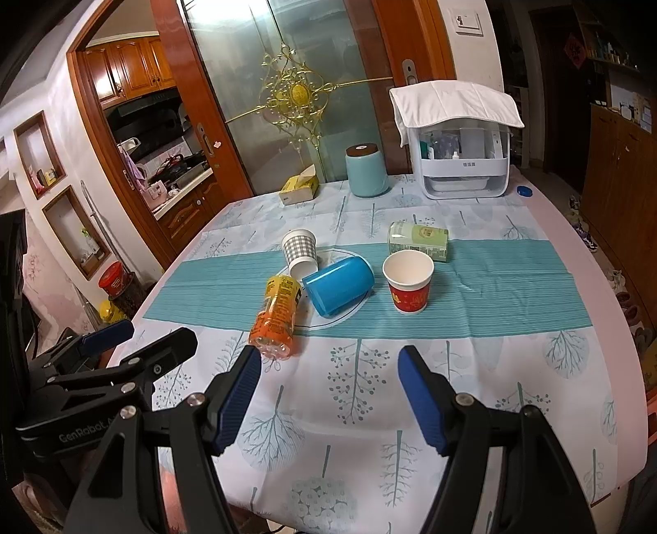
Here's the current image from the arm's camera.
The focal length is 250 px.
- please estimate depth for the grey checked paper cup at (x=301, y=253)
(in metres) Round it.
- approx. 0.45 metres
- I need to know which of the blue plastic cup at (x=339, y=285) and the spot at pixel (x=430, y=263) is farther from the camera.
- the blue plastic cup at (x=339, y=285)
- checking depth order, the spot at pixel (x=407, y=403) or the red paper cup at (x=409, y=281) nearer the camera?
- the spot at pixel (x=407, y=403)
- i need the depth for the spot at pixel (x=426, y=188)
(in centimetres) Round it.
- approx. 56 centimetres
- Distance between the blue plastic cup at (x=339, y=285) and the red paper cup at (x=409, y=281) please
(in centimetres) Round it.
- approx. 10 centimetres
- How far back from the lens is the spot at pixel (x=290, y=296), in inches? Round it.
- approx. 15 inches
